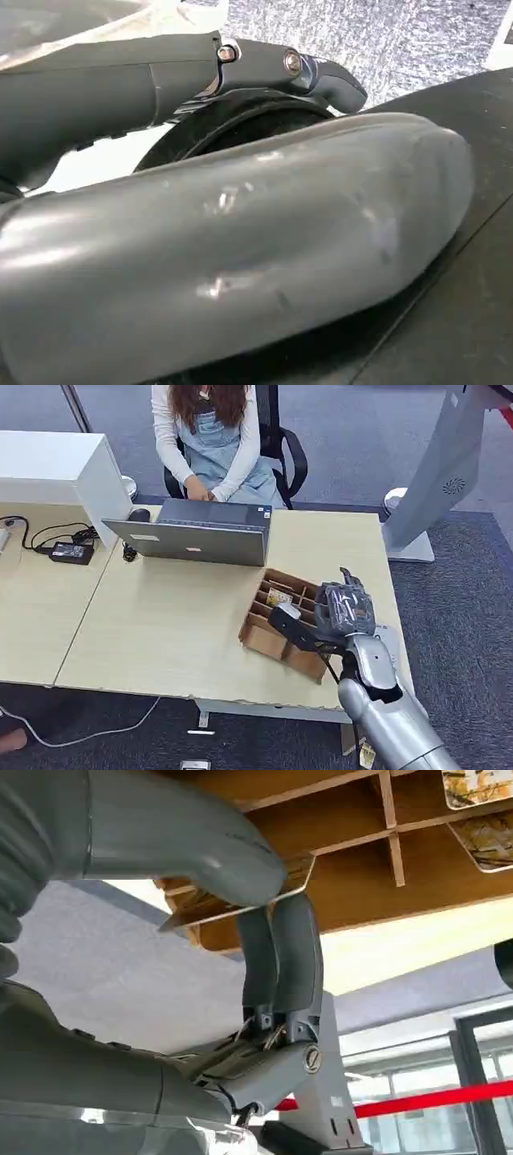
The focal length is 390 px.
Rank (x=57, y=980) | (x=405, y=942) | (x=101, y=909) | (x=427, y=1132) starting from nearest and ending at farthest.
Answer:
(x=405, y=942) → (x=101, y=909) → (x=57, y=980) → (x=427, y=1132)

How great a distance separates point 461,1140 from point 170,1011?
2468 mm

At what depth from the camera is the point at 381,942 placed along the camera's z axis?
474 mm

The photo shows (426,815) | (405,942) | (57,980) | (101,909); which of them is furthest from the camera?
(57,980)

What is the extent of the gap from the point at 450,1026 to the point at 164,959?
2.27 m

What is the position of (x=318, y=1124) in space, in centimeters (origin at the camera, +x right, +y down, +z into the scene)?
(17.8, 46.0, 107.4)

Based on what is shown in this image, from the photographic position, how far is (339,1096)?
3.887 ft

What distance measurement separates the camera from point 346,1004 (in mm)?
2840

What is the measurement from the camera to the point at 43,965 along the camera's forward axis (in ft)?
6.91

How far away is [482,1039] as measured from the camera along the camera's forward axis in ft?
10.06

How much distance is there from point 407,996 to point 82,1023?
2399 mm

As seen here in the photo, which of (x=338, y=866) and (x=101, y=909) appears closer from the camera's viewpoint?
(x=338, y=866)

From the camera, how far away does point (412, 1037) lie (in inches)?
122.31

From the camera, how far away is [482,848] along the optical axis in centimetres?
13.5

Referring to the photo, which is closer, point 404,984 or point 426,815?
point 426,815

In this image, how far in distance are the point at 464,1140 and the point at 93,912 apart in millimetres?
3073

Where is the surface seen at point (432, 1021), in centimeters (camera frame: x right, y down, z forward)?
(143.5, 48.0, 304.2)

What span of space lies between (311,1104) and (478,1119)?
2.31 meters

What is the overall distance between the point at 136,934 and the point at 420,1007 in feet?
7.27

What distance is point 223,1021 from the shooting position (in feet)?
9.82

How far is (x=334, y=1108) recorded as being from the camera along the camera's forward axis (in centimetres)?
113.9

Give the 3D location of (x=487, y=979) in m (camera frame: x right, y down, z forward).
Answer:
(1.570, 0.115, 2.506)
